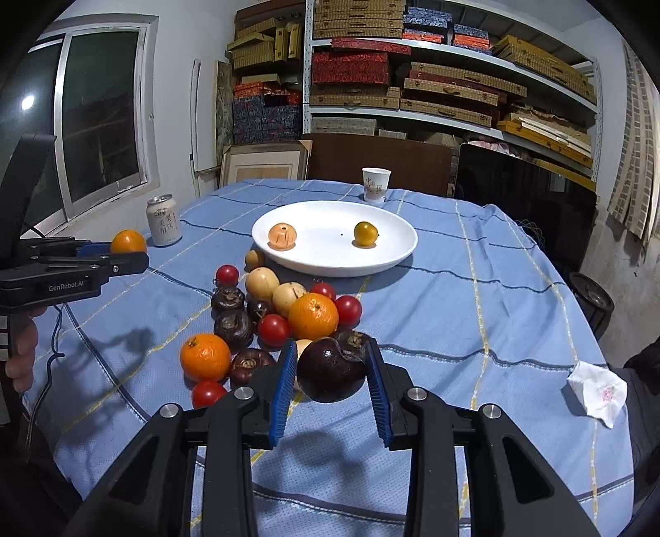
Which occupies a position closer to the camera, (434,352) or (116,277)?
(434,352)

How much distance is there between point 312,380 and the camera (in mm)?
113

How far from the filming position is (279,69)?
1348mm

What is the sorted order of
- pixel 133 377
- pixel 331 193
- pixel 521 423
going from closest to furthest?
1. pixel 521 423
2. pixel 133 377
3. pixel 331 193

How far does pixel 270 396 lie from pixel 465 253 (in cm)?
43.1

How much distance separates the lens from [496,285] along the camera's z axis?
321 millimetres

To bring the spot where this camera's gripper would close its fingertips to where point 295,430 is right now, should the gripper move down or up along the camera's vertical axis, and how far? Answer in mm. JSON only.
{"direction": "down", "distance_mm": 73}

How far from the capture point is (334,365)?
11.2 cm

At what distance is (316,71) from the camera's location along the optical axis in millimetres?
1054

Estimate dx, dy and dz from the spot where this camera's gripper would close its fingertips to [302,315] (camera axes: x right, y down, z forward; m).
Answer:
(-0.027, -0.007, 0.095)

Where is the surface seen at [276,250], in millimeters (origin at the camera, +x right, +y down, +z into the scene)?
(-81, -46, 365)

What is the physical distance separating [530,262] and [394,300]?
0.33m

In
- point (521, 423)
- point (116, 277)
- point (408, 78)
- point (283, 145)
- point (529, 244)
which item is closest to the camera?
point (521, 423)

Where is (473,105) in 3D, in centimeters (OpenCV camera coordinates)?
(78.4, -97.3, 99.4)

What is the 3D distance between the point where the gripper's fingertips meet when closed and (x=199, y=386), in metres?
0.12

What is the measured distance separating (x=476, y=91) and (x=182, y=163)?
177.2cm

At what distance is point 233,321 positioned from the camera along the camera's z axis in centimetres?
23.1

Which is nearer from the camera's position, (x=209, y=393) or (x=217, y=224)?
(x=209, y=393)

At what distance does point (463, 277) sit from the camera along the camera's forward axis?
342 mm

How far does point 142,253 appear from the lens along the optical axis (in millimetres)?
168

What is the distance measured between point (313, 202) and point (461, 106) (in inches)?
48.52

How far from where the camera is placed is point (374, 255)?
1.218ft

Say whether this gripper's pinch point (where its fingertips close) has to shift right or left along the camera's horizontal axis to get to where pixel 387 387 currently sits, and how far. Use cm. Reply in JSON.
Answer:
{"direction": "right", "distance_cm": 1.7}

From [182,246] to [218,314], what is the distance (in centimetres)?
23.3

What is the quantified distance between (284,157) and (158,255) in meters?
1.25

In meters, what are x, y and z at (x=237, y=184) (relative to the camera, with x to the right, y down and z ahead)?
(-0.311, -0.321, 0.753)
